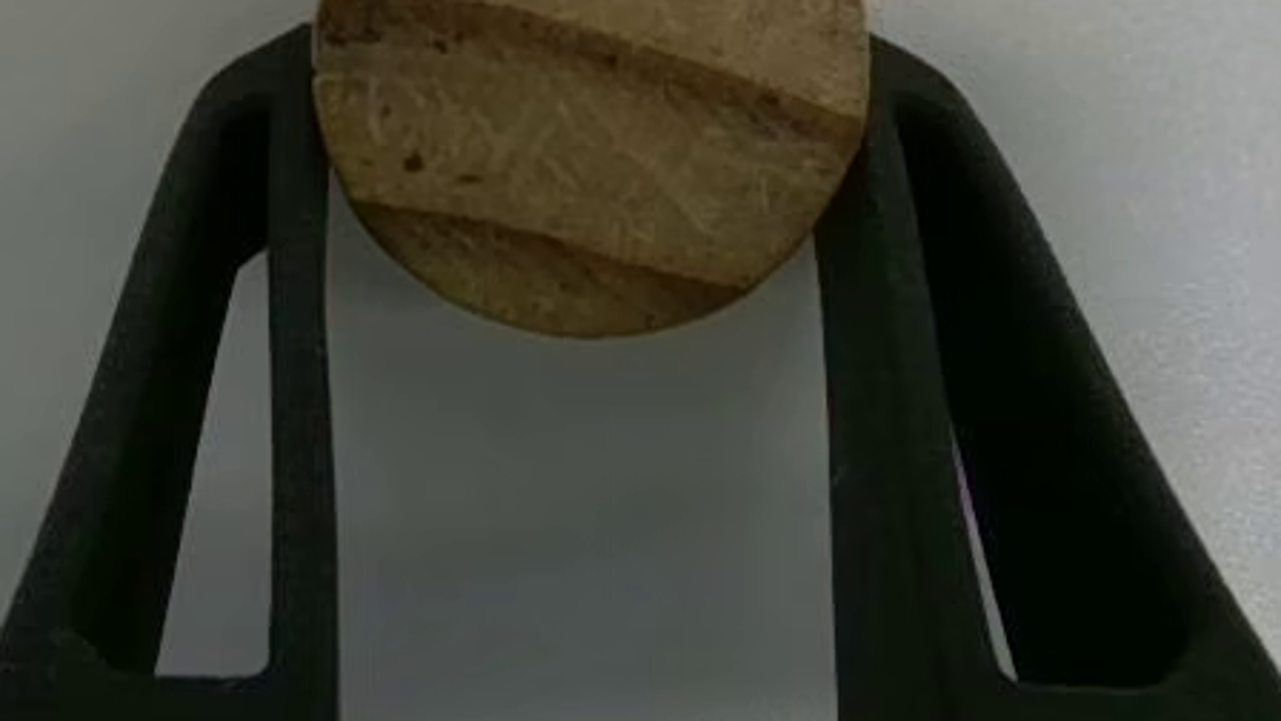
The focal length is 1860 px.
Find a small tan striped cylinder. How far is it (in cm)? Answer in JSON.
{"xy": [590, 7], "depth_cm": 10.3}
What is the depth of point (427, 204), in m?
0.104
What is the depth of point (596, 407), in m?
0.132
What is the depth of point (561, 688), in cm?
13.4
